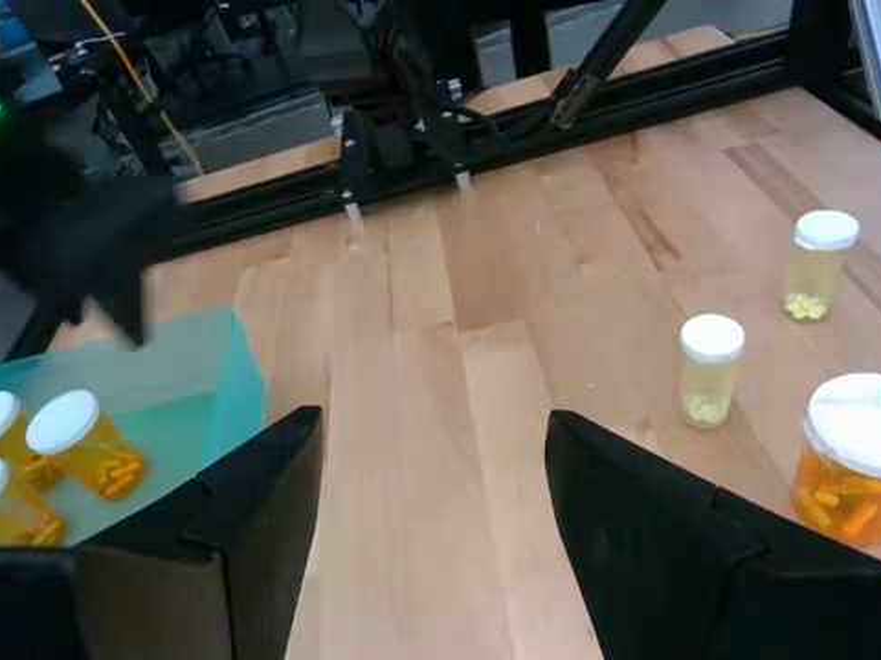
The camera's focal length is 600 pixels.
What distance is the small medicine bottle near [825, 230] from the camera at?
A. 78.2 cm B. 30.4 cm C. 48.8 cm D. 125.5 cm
B

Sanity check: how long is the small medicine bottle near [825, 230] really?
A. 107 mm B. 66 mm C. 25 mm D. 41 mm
B

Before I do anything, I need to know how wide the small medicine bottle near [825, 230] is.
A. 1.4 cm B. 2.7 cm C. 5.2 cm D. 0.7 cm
B

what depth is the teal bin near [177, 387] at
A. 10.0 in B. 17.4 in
B

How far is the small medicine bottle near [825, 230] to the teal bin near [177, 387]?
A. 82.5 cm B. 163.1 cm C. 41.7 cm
C

